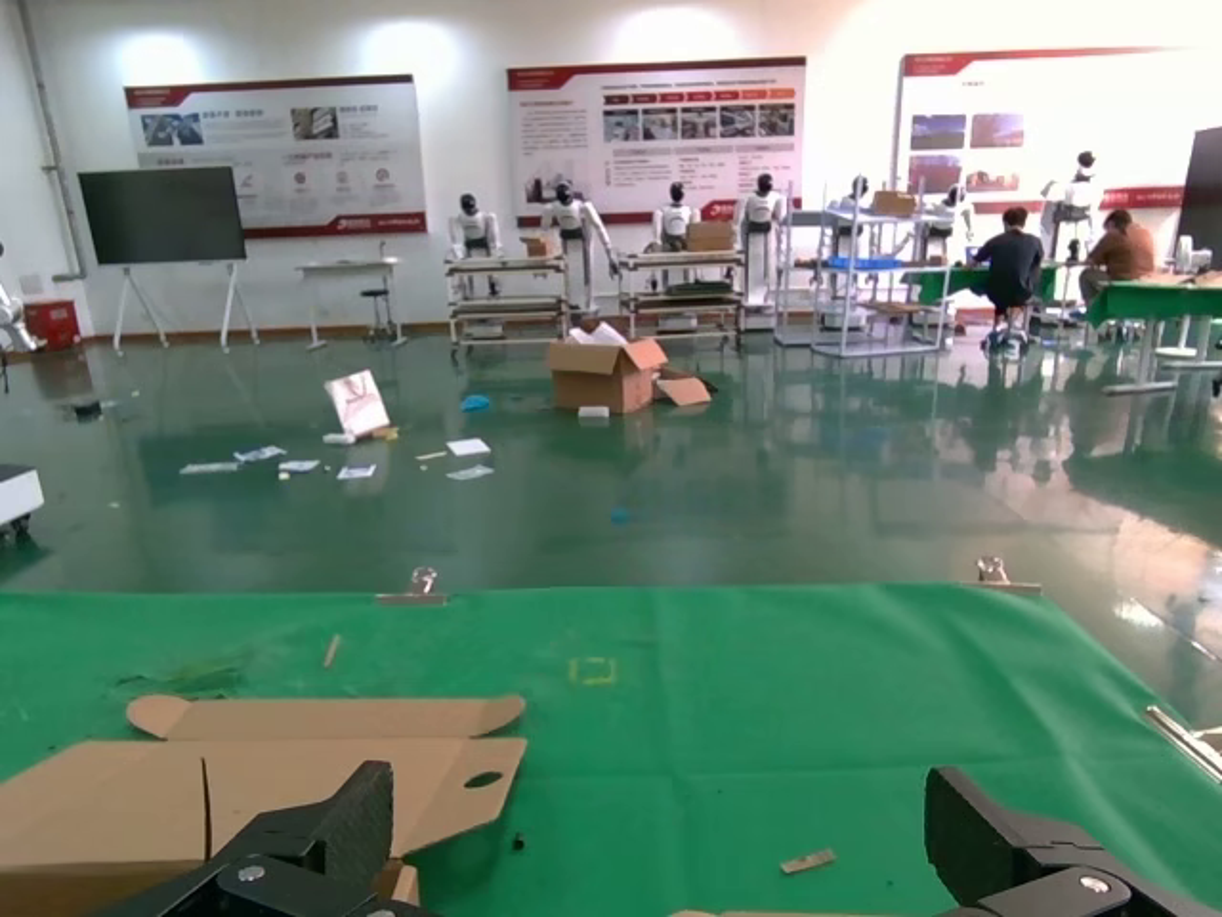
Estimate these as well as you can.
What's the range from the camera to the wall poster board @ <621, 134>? 6868 mm
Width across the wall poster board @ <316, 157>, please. 1305 mm
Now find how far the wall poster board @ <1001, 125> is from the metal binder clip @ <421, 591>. 7512 mm
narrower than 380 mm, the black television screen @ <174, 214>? no
